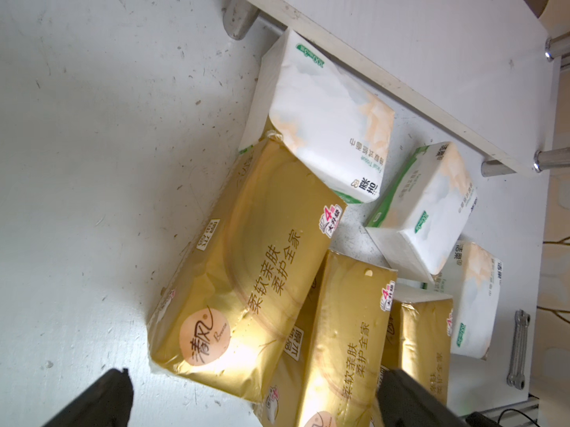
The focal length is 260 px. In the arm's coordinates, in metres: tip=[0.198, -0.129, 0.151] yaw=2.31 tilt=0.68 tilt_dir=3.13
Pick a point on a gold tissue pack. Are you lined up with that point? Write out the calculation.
Gold tissue pack: at (224, 315)
Where the gripper would land if lowered straight down: (200, 325)
Error right in the image ≈ 0.015 m
Error up in the image ≈ 0.004 m
Image right, in the arm's axes = (cos(yaw), sin(yaw)) = (cos(2.31), sin(2.31)) = (-0.674, 0.739)
Image up, in the arm's axes = (-sin(yaw), cos(yaw)) = (-0.739, -0.674)
Move = error right · image right + error up · image up = 0.015 · (-0.674, 0.739) + 0.004 · (-0.739, -0.674) = (-0.013, 0.008) m
Goal = tip + move = (0.198, -0.129) + (-0.013, 0.008) = (0.185, -0.121) m
Distance to move = √((-0.013)² + 0.008²) = 0.015 m
Lined up (within 0.02 m)? 0.015 < 0.02, so yes
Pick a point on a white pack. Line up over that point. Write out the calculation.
White pack: at (419, 220)
Where the gripper would land if lowered straight down: (200, 325)
Error right in the image ≈ 0.240 m
Error up in the image ≈ 0.064 m
Image right, in the arm's axes = (cos(yaw), sin(yaw)) = (cos(2.31), sin(2.31)) = (-0.674, 0.739)
Image up, in the arm's axes = (-sin(yaw), cos(yaw)) = (-0.739, -0.674)
Move = error right · image right + error up · image up = 0.240 · (-0.674, 0.739) + 0.064 · (-0.739, -0.674) = (-0.209, 0.134) m
Goal = tip + move = (0.198, -0.129) + (-0.209, 0.134) = (-0.011, 0.005) m
Distance to move = √((-0.209)² + 0.134²) = 0.248 m
Lined up before moving (within 0.02 m)? 0.248 ≥ 0.02, so no
